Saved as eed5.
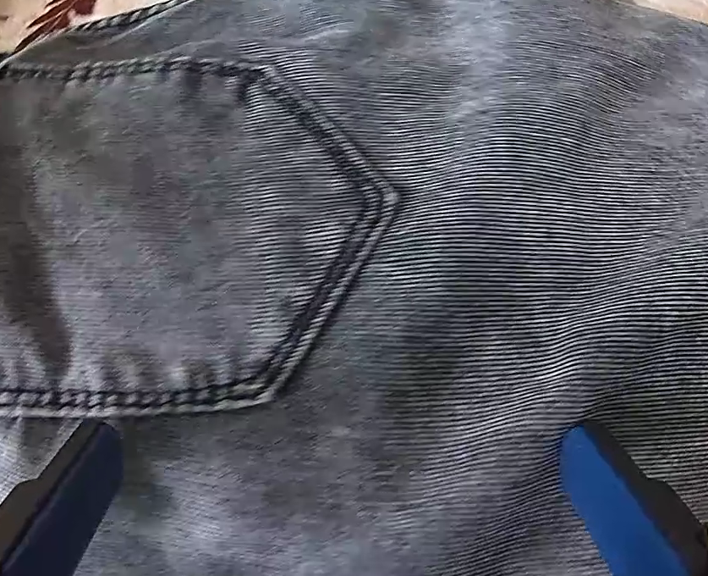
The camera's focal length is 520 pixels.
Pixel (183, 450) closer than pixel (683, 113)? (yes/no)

yes

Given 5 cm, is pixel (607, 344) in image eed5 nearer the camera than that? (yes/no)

no

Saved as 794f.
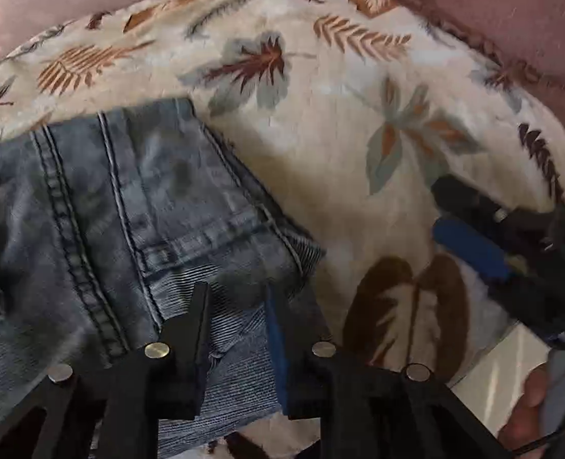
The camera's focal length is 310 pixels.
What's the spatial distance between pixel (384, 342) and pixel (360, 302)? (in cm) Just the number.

2.9

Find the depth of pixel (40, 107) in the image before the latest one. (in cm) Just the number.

13.0

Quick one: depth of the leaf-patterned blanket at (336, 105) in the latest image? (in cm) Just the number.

26.5

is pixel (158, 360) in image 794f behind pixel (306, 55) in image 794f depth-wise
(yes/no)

no

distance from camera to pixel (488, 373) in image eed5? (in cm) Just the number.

11.9

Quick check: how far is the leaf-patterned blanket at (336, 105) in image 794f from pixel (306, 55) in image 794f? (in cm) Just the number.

9.9

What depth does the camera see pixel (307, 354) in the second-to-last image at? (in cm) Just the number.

12.1

